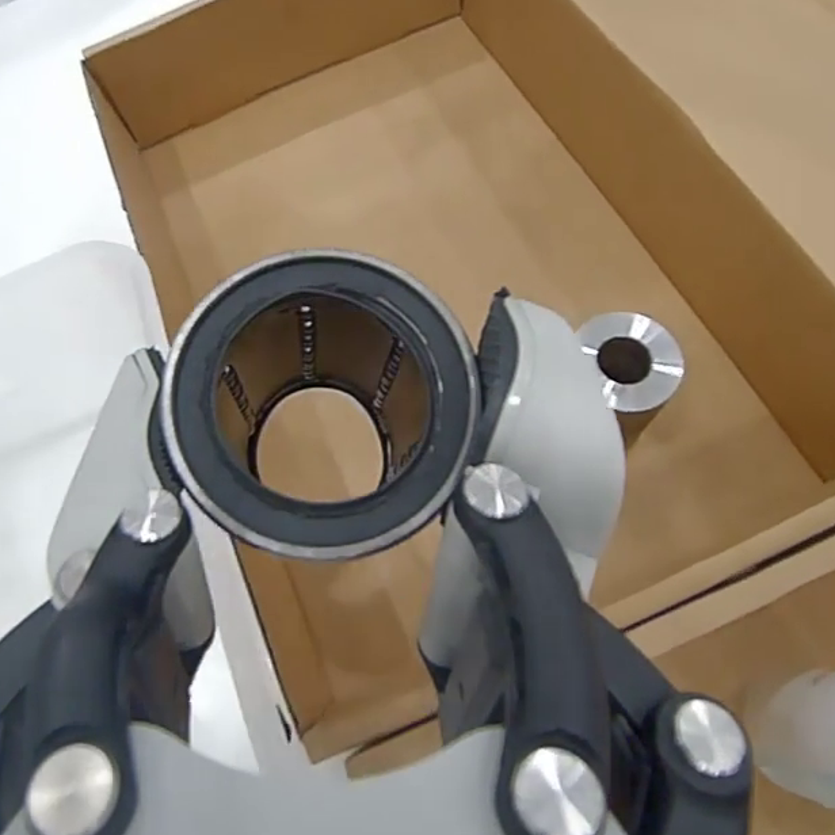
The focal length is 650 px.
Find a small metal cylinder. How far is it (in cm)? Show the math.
Location: (635, 354)
Opposite edges: (615, 312), (657, 410)
Apparent size = sqrt((657 - 615)^2 + (410 - 312)^2) = 107 px
Real size: about 3.7 cm
Distance = focal length * real size / apparent size = 650 * 3.7 / 107 = 22.5 cm
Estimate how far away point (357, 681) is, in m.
0.237
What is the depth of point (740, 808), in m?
0.062
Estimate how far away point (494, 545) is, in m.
0.083
